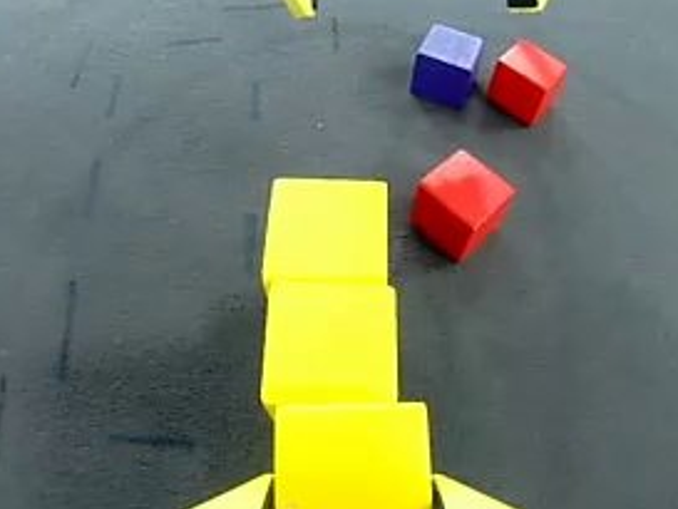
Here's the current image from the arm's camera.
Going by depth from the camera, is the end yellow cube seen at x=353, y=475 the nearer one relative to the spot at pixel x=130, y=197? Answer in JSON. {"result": true}
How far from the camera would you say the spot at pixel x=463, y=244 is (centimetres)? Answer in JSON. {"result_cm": 21.5}
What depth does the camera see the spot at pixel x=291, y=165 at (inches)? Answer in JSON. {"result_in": 10.0}
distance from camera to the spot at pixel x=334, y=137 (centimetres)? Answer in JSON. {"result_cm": 26.2}
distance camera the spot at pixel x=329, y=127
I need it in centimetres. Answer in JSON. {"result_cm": 26.5}
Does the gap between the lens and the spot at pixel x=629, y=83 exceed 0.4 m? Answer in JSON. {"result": false}
